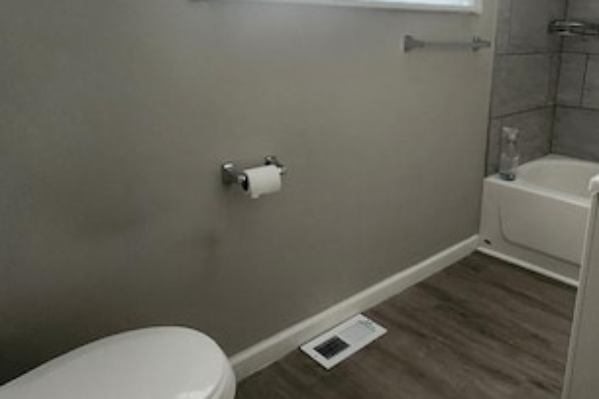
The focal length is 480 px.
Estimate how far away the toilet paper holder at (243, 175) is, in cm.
144.3
